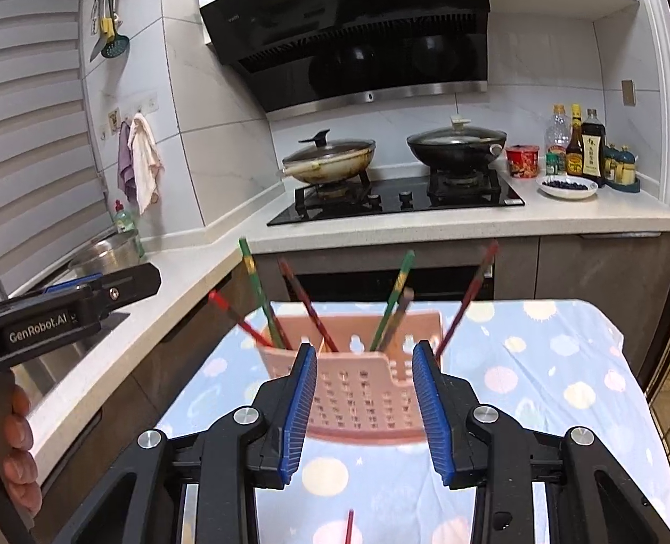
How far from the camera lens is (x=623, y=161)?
72.0 centimetres

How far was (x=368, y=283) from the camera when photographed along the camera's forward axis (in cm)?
89.6

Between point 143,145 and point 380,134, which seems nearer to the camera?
point 143,145

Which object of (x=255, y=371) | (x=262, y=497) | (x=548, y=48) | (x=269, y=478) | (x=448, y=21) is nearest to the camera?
(x=269, y=478)

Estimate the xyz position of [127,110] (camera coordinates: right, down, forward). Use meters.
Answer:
(-0.697, -0.522, 0.835)

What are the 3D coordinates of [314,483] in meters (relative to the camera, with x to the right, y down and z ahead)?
(-0.027, 0.233, 0.310)

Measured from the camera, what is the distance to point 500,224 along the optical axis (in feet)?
2.320

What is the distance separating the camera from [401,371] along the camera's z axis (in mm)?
362

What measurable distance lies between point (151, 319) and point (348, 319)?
0.473m

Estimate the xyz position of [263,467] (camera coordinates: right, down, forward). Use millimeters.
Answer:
(-18, 45, 67)

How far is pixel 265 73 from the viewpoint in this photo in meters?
1.067

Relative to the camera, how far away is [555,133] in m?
0.966

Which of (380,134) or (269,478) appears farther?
(380,134)

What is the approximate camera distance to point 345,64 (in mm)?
1019

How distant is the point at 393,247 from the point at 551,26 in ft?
3.702

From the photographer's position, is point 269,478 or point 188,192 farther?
point 188,192

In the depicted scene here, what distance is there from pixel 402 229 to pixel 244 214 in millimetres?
616

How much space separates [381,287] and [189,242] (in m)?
0.618

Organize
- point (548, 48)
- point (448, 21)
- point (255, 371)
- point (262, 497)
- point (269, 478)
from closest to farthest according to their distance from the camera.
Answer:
point (269, 478) → point (262, 497) → point (255, 371) → point (448, 21) → point (548, 48)

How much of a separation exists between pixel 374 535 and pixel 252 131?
4.299 ft

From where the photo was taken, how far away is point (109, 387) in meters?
0.464

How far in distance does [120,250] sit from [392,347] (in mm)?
877

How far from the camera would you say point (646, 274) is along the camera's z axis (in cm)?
62.8
